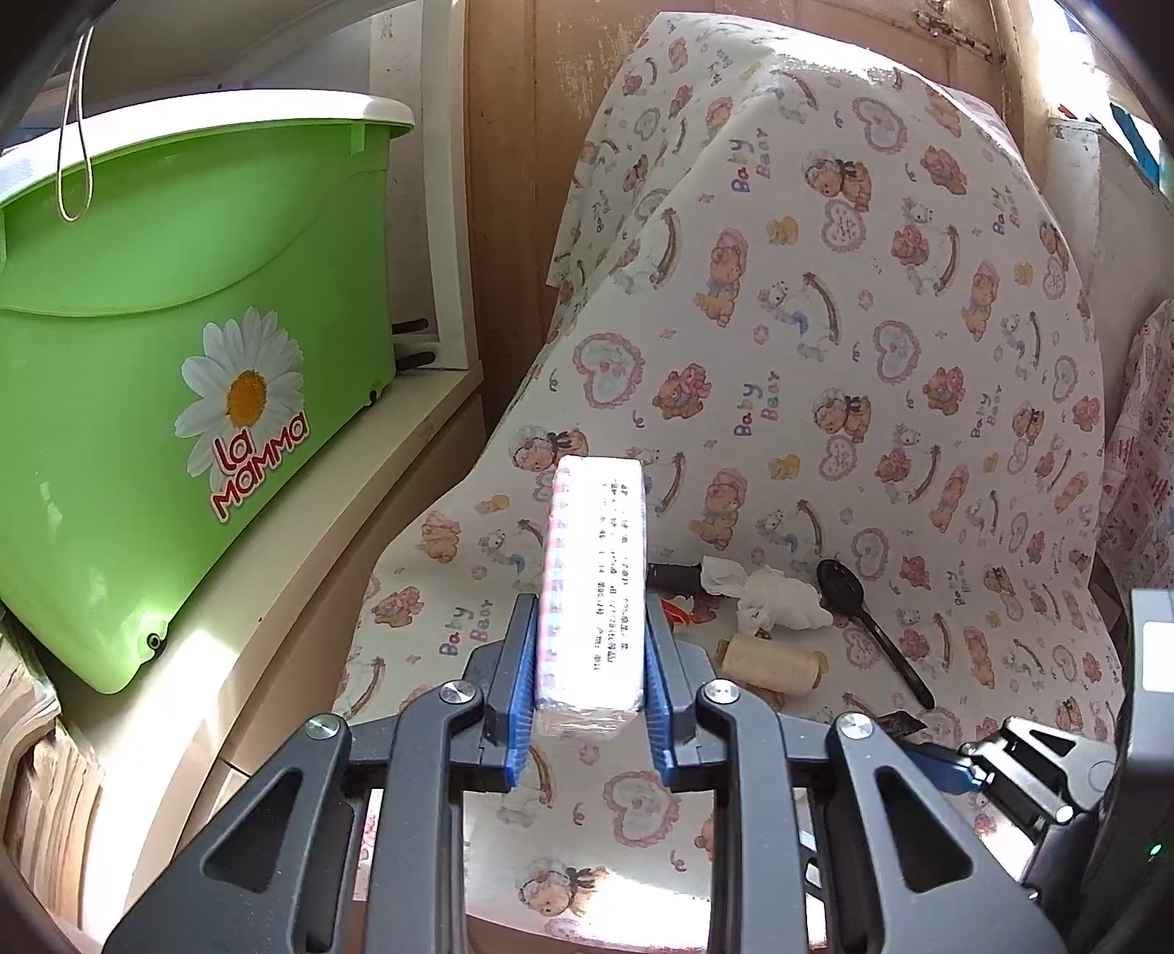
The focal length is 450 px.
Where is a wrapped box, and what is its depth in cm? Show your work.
Pixel: (595, 580)
Edges: (539, 594), (644, 596)
Apparent size = sqrt((644 - 539)^2 + (596 - 594)^2) = 105 px
True size ≈ 2.5 cm
Depth = focal length * true size / apparent size = 450 * 2.5 / 105 = 10.7 cm
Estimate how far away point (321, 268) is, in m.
0.253
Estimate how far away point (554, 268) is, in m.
0.410
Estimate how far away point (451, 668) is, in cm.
21.1
